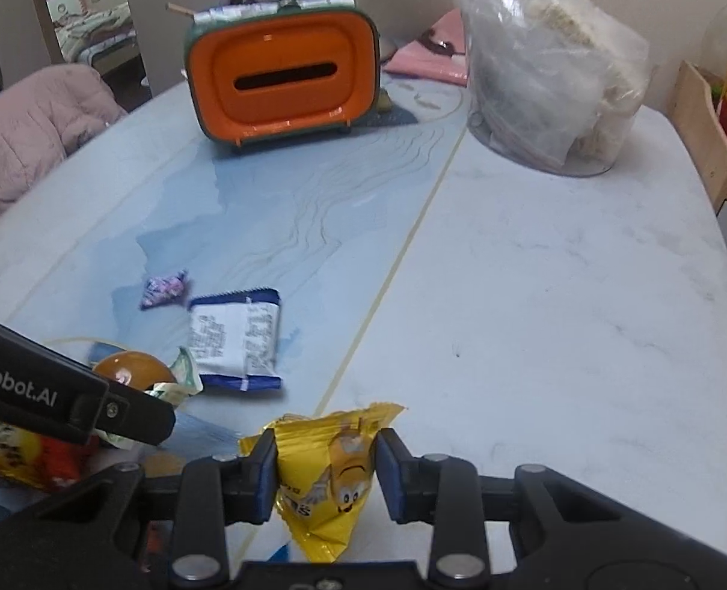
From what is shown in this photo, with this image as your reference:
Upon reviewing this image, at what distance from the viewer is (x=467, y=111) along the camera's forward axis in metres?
0.526

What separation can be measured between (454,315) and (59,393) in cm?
25.4

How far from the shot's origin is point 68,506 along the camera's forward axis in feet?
0.210

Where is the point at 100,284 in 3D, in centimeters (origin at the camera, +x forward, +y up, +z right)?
(33.0, 1.3, -22.0)

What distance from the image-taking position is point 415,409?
0.255m

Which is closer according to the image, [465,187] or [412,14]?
[465,187]

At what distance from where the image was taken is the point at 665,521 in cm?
19.6

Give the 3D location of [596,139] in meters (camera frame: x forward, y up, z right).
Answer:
(0.399, 0.165, 0.241)

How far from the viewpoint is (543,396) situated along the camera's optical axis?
259 mm

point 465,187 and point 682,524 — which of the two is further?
point 465,187

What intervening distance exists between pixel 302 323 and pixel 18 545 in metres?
0.256

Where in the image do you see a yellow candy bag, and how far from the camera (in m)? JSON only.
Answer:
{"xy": [331, 465], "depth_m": 0.125}

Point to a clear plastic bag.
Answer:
(549,63)

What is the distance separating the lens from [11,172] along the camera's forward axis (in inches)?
27.04

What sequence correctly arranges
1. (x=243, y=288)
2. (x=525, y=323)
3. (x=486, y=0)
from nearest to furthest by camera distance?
(x=525, y=323), (x=243, y=288), (x=486, y=0)

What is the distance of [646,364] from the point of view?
0.272 meters

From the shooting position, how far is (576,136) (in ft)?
1.295

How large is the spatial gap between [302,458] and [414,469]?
0.039 meters

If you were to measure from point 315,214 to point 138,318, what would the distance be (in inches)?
6.69
